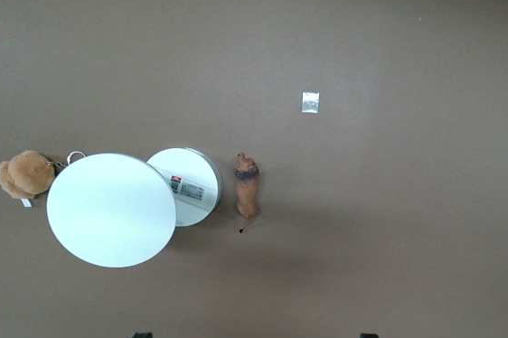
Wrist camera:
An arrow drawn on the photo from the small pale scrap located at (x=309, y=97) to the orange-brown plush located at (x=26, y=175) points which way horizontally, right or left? left
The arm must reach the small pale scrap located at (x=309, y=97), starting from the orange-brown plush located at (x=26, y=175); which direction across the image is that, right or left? right
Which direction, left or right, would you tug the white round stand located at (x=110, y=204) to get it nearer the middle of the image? right
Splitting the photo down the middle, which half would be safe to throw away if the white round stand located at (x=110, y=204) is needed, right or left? right
